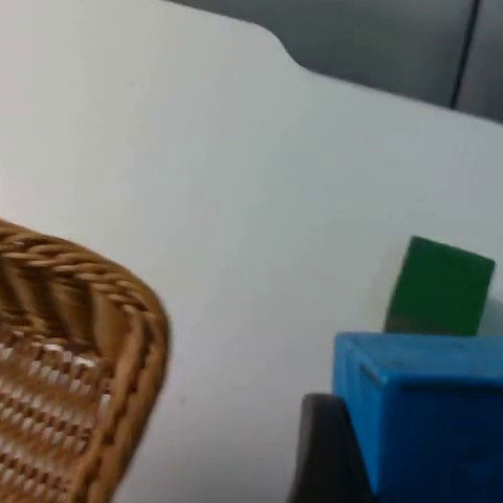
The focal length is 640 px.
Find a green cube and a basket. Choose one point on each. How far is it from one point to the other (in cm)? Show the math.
Green cube: at (439, 286), depth ≈ 36.3 cm
Basket: at (37, 347), depth ≈ 41.0 cm
Gap across the image ≈ 24.6 cm
Depth gap = 41.0 − 36.3 = 4.7 cm
Straight-line distance = √(gap across the image² + depth gap²) = √(24.6² + 4.7²) = 25.0 cm
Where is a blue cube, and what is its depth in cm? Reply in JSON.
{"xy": [460, 414], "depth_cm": 10.1}
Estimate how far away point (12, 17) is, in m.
0.560
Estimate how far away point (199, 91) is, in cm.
50.2
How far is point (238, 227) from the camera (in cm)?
45.1
